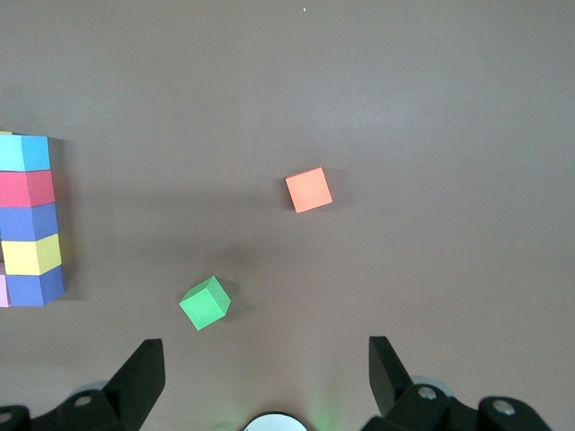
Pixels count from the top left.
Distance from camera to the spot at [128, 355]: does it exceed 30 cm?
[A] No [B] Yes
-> B
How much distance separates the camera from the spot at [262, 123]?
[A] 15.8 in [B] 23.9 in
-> B
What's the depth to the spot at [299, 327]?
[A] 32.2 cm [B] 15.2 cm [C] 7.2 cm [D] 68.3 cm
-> D
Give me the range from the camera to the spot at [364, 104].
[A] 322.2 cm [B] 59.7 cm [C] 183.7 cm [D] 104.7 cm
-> B
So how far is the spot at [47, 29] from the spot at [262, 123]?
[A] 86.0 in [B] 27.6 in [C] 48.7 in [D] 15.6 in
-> D
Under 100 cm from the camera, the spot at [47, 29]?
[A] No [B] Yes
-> B
